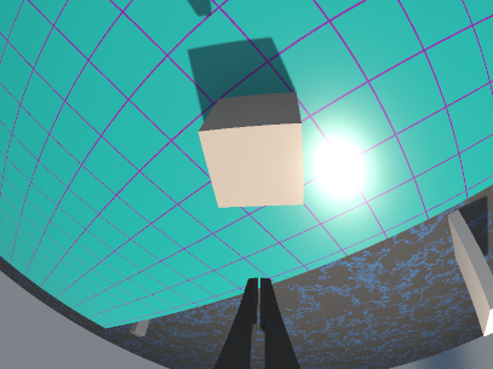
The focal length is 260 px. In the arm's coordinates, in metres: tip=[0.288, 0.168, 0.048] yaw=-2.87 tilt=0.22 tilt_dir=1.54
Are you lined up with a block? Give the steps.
Block: at (254, 150)
Spot straight below the gripper: (268, 174)
Error right in the picture ≈ -0.009 m
Error up in the picture ≈ 0.016 m
Picture right, in the arm's axes = (cos(yaw), sin(yaw)) = (cos(-2.87), sin(-2.87)) = (-0.963, -0.268)
Picture up, in the arm's axes = (-sin(yaw), cos(yaw)) = (0.268, -0.963)
Move = error right * picture right + error up * picture up = -0.009 * (-0.963, -0.268) + 0.016 * (0.268, -0.963) = (0.013, -0.013) m
Goal = tip + move = (0.288, 0.168) + (0.013, -0.013) = (0.301, 0.155) m
Distance to move = sqrt(0.013^2 + (-0.013)^2) = 0.018 m
Lined up (within 0.02 m)? 0.018 < 0.02, so yes
